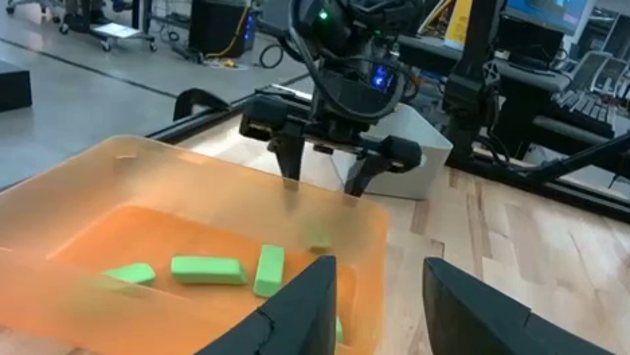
Q: camera distance: the point at (190, 75) less than the point at (69, 100)? True or false?
A: false
Q: From this vantage point, how far off is the point at (116, 354)?
A: ~0.25 meters
Q: Compare the point at (544, 203) with the point at (601, 77): which one is closer to the camera?
A: the point at (544, 203)
Q: What's farther from the viewpoint: the point at (94, 58) or the point at (355, 183)?
A: the point at (94, 58)
Q: How distant is the point at (94, 58) from the point at (544, 203)?
A: ~2.93 meters
Q: Distance between the point at (69, 100) and the point at (601, 77) please
A: ~3.49 meters
